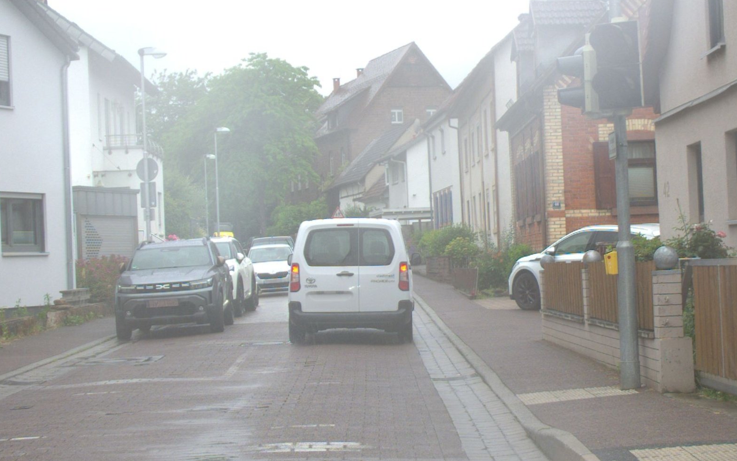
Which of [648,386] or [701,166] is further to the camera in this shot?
[701,166]

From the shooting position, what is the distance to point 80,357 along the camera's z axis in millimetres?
23078

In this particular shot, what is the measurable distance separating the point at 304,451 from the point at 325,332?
37.5 ft

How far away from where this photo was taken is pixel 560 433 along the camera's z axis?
11217mm

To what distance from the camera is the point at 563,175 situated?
37199 mm

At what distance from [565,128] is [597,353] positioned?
19967 millimetres

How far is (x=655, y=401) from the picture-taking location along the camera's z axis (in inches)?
513

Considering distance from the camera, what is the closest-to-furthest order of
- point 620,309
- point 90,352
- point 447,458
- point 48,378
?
1. point 447,458
2. point 620,309
3. point 48,378
4. point 90,352

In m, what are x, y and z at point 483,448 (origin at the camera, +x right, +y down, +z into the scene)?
(0.82, 1.54, 11.52)

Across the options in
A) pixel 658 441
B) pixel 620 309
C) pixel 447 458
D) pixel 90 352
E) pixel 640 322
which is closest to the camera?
pixel 658 441

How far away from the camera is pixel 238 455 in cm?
1135

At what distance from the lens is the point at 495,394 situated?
15.2m

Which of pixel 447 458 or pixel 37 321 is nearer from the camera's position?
pixel 447 458

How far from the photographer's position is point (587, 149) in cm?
3720

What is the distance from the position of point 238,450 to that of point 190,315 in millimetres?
15569

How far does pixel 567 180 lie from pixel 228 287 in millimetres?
12290

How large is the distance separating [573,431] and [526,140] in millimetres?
34946

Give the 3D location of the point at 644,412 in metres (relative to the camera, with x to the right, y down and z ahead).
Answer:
(2.09, 1.37, 12.26)

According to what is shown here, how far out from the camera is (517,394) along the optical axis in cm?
1479

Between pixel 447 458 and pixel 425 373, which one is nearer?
pixel 447 458

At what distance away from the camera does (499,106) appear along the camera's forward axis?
5579 centimetres

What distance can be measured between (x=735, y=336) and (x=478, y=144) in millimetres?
53914

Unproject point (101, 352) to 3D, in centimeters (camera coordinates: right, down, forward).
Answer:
(-399, 180, 2416)
